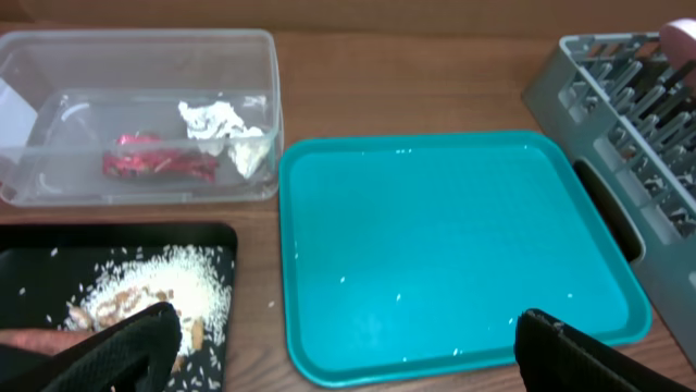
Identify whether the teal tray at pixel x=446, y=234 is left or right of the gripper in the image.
Right
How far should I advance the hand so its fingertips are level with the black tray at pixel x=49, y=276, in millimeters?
About 218 millimeters
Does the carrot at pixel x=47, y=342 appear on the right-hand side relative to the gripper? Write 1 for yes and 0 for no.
0
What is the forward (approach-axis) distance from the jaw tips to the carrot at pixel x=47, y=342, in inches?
About 6.0 inches
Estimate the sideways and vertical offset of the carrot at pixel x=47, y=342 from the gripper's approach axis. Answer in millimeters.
270 millimeters to the left, 183 millimeters down
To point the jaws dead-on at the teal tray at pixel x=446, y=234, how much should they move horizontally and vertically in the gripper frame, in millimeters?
121 millimeters to the right, 163 millimeters down
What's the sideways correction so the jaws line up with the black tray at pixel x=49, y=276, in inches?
12.2 inches to the left
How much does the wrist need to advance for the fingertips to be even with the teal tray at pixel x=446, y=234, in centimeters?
About 30.3 centimeters
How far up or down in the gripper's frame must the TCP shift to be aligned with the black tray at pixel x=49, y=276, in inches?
6.3 inches down
